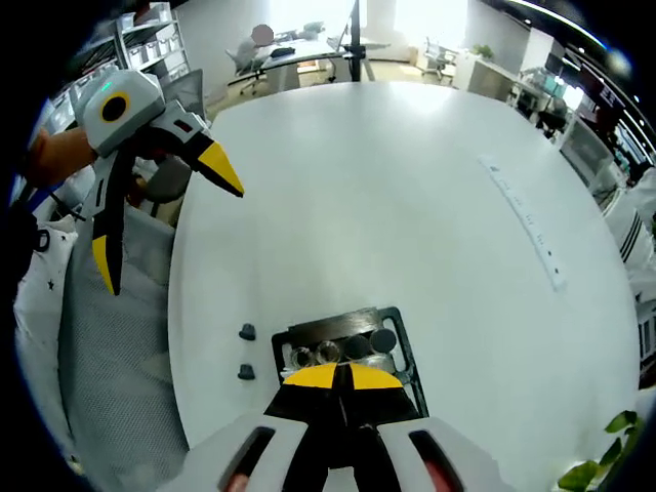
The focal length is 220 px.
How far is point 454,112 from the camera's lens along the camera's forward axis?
440 mm

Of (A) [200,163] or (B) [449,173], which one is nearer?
(A) [200,163]

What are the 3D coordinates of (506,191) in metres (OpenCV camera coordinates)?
(0.318, -0.132, 0.304)

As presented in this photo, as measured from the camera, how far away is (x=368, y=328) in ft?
0.576

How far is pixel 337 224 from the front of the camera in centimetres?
27.4

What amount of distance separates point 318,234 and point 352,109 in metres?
0.362

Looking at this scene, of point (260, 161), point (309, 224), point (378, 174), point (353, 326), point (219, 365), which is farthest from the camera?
point (260, 161)

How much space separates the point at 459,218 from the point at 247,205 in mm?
311

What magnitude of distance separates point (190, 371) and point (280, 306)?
14.8 centimetres

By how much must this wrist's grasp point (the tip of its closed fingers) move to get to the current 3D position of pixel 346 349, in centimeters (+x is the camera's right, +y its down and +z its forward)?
(0.2, 0.4, 2.8)

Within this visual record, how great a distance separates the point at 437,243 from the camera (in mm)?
259

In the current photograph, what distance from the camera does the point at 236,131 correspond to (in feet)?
1.326

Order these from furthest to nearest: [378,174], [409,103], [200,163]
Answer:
[409,103]
[378,174]
[200,163]

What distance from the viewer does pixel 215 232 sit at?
279mm

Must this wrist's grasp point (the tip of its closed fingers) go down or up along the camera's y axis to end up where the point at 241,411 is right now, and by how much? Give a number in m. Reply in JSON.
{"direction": "down", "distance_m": 0.102}

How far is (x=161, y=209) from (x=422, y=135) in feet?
5.925

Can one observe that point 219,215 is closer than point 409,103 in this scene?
Yes

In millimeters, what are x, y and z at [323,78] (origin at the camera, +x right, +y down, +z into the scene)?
(-207, -2502, 2197)

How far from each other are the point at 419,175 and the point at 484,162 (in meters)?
0.182

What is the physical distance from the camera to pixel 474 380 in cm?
18.3

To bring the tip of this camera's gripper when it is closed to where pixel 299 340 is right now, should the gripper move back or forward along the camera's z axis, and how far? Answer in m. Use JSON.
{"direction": "forward", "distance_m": 0.047}

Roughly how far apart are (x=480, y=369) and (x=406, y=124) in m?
0.466

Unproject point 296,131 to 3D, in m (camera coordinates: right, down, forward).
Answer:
(-0.085, -0.262, 0.380)

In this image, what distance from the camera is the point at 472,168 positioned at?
32.7cm

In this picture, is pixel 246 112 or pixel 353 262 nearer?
pixel 353 262

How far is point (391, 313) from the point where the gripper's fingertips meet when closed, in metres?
0.107

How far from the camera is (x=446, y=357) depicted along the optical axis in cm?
19.9
